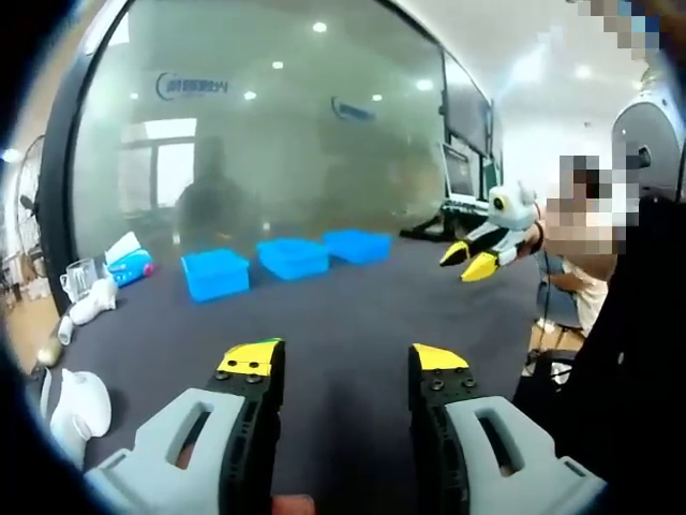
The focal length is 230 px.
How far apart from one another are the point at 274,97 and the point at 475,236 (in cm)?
70.9

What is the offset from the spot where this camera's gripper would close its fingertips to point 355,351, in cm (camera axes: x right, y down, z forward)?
(0.8, 6.3, 11.1)

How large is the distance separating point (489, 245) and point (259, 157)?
651 mm

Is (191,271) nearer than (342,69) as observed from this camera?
Yes

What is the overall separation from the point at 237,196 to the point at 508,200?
666 mm

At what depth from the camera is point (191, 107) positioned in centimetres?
43.2

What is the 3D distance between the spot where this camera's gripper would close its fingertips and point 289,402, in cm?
10.1

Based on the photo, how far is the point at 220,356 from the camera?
205mm

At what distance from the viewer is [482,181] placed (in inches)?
52.10

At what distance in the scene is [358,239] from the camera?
684 mm

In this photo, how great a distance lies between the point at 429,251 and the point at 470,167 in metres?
0.696

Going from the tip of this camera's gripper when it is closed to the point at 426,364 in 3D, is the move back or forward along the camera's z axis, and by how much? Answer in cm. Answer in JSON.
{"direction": "back", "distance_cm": 3.8}

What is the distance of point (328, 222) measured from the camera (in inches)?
33.54

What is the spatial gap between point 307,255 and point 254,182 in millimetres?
347

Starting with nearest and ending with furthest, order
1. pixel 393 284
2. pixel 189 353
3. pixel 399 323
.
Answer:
pixel 189 353 → pixel 399 323 → pixel 393 284

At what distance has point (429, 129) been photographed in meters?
1.201

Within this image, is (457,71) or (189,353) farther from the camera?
(457,71)

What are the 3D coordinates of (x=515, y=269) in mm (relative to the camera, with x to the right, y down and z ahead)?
(429, 53, 479)

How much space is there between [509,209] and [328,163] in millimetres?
659

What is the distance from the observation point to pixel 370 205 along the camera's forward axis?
0.978 metres

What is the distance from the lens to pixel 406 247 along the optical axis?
730mm

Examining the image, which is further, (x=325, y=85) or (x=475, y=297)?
(x=325, y=85)

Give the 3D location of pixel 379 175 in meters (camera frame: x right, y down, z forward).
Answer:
(0.133, -0.334, 0.984)

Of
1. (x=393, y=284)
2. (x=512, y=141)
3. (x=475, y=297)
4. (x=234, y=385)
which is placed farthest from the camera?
(x=512, y=141)

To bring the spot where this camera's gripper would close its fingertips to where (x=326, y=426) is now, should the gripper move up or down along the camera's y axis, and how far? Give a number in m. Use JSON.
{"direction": "down", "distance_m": 0.087}

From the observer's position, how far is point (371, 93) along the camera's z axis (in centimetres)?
85.6

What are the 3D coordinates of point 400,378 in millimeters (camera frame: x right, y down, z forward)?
(48, 124, 190)
